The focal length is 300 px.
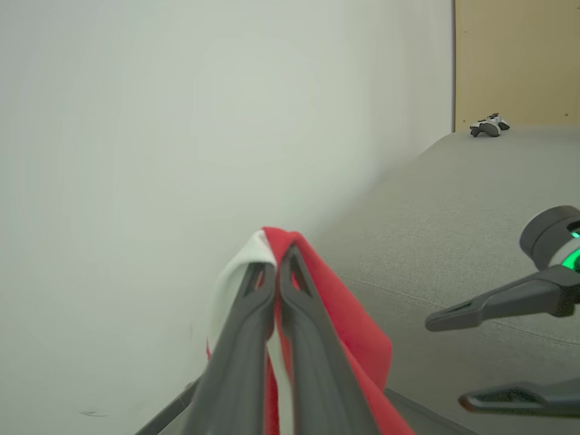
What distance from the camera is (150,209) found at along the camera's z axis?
0.666 m

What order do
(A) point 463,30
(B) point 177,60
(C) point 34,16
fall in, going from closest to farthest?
(C) point 34,16
(B) point 177,60
(A) point 463,30

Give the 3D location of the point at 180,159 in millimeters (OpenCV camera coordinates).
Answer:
(-257, -135, 690)

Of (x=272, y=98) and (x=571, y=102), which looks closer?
(x=272, y=98)

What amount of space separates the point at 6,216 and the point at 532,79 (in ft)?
6.649

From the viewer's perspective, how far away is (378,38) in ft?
3.565

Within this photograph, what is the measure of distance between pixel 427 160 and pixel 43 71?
1.012 m

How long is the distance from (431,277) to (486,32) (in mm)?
1537

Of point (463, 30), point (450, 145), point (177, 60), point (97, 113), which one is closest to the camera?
point (97, 113)

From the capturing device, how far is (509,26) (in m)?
1.374

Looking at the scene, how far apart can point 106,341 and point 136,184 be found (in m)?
0.355

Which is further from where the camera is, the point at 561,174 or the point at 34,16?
the point at 561,174

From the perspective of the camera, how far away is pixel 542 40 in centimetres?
134.8

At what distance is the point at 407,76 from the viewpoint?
1.271 meters

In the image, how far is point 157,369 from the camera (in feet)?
2.459

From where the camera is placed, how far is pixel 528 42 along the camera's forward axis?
1.376 m

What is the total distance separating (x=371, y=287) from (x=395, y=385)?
211 millimetres

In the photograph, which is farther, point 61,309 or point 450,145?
point 450,145

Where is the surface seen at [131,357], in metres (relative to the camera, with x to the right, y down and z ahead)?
(-0.375, 0.332, 0.696)

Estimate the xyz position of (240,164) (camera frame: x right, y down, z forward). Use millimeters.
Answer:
(-136, -144, 809)

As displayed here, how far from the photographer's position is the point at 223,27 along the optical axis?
69.4 centimetres

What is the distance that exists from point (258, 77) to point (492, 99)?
4.463ft

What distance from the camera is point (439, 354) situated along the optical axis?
49.1cm
